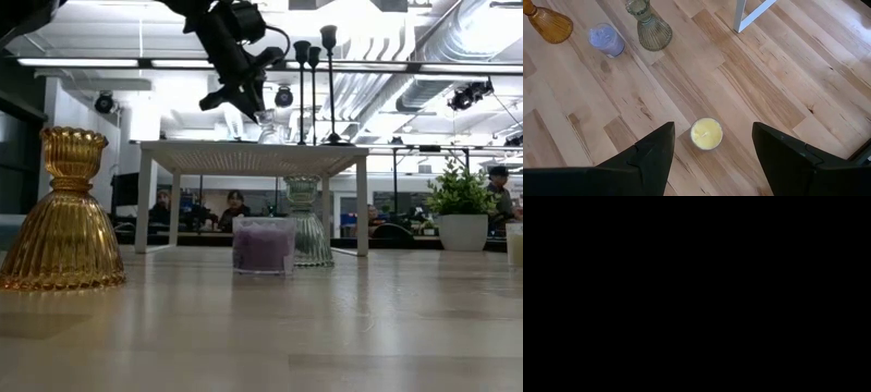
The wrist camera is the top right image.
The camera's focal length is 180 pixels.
Prompt: Checking: how far is the yellow holder at (706,133) from my camera right now? In mm, please.
Response: Approximately 277 millimeters.

Prompt: What distance is the point at (854,65) from the camera at? In mm, please.
Response: Approximately 317 millimeters.

Prompt: How much distance separates the camera from the point at (859,38)? In mm, please.
Response: Approximately 328 millimeters.

Prompt: Looking at this photo, is the point at (663,152) or the point at (827,181) farther from where the picture was taken?
Response: The point at (663,152).

Prompt: How far does the point at (723,66) lie from the point of view of this shot? In mm, please.
Response: Approximately 335 millimeters.

Prompt: Does the gap between the lens and the point at (576,83) exceed 600 millimeters?
Response: No.

Prompt: Based on this photo, what's the distance between the yellow holder at (706,133) and the point at (576,83)? In mm, please.
Response: Approximately 281 millimeters.

